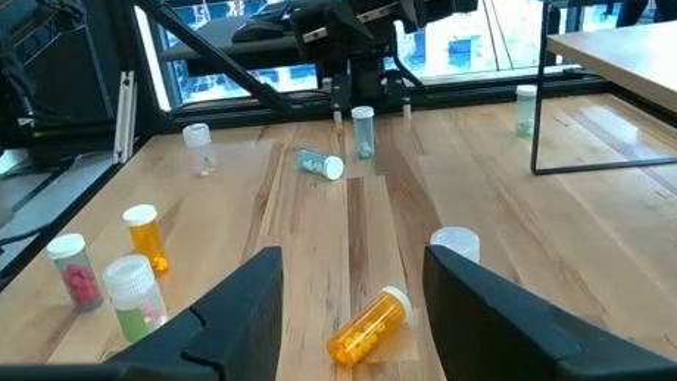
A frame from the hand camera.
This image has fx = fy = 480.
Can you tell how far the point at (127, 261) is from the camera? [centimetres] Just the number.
33.2
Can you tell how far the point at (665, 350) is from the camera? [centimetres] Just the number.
30.3
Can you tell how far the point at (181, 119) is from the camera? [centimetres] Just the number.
76.8
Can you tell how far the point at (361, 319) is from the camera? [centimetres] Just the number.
32.5
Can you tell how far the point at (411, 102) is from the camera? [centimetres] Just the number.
74.7
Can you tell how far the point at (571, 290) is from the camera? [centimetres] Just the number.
35.9
